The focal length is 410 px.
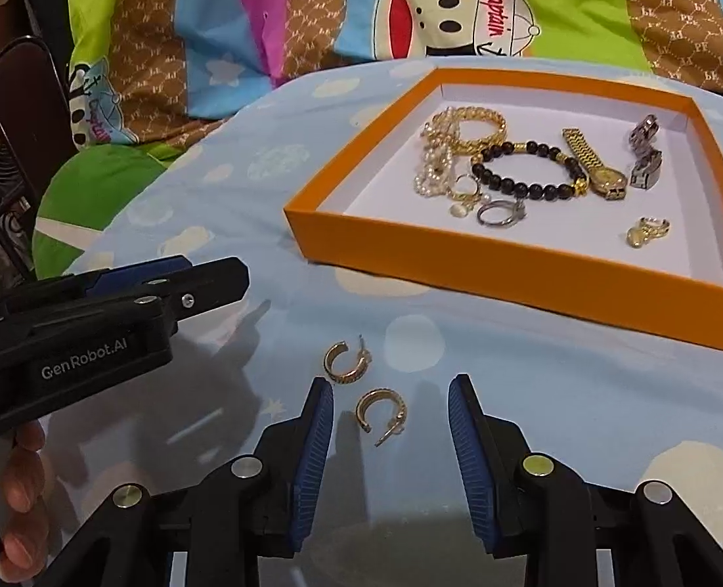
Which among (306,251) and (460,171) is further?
(460,171)

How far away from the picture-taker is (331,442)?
0.14 metres

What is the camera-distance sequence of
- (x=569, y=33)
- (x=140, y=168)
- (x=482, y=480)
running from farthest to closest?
(x=140, y=168) > (x=569, y=33) > (x=482, y=480)

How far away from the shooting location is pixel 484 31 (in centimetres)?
40.6

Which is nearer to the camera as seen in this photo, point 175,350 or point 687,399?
point 687,399

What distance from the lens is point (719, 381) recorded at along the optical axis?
10.5 cm

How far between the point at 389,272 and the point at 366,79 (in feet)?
0.99

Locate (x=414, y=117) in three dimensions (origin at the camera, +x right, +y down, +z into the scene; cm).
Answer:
(3.6, -12.6, 27.1)

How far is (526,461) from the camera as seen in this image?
74 millimetres

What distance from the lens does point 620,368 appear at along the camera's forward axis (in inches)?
4.87

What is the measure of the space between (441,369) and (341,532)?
0.225 feet

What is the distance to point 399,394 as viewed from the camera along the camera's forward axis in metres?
0.14

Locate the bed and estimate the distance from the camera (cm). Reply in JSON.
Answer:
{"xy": [618, 407], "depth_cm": 11.5}

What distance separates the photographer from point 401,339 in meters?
0.16

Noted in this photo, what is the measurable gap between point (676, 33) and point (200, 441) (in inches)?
22.43

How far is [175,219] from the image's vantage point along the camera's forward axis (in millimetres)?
280

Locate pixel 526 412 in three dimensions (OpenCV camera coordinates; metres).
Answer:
(0.055, 0.041, 0.125)

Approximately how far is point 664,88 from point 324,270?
1.169 feet
